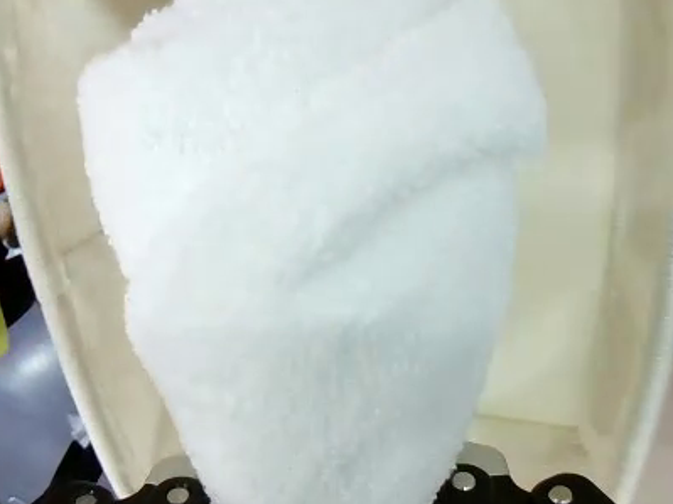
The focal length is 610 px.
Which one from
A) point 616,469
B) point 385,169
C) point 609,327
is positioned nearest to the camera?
point 385,169

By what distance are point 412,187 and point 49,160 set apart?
185 millimetres

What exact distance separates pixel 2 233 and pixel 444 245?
194.7 cm

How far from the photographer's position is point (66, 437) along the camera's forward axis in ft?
6.918

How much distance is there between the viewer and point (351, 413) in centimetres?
8.9

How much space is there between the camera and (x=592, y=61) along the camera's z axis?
0.760ft

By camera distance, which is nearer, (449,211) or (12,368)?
(449,211)

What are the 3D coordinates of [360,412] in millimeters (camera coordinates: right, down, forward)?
(4, 24, 90)

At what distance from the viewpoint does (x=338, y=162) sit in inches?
2.97

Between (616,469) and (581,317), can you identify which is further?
(581,317)

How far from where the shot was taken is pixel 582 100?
0.240m

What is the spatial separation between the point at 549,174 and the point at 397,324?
7.86 inches

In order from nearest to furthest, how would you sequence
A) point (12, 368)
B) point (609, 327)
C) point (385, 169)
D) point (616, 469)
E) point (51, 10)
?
1. point (385, 169)
2. point (616, 469)
3. point (51, 10)
4. point (609, 327)
5. point (12, 368)

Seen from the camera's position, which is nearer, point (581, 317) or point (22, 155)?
point (22, 155)

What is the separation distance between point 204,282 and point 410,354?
32 millimetres

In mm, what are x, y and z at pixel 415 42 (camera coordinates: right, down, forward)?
(11, -28, 78)

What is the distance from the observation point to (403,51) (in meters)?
0.077

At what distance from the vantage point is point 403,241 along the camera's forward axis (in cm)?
8.3

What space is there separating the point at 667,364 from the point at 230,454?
11.4 centimetres

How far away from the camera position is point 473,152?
0.270 feet

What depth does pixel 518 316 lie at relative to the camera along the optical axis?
11.70 inches

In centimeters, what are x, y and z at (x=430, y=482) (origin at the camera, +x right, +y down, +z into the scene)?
(1.7, 4.1, 10.2)

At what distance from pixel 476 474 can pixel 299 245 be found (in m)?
0.064
